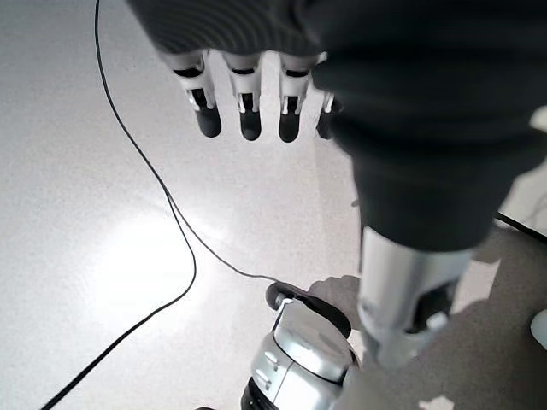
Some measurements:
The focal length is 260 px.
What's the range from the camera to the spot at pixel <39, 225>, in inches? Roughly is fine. It's 25 inches away.
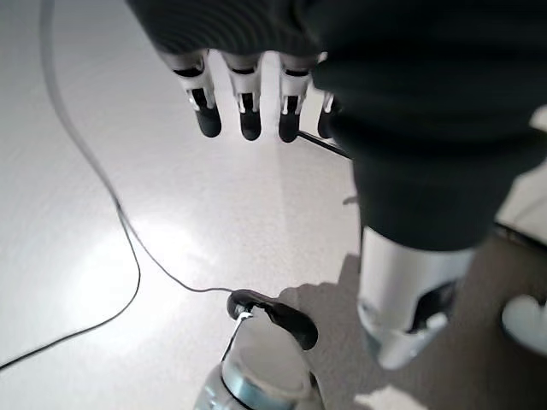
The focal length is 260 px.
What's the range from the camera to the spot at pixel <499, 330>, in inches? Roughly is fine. It's 22 inches away.
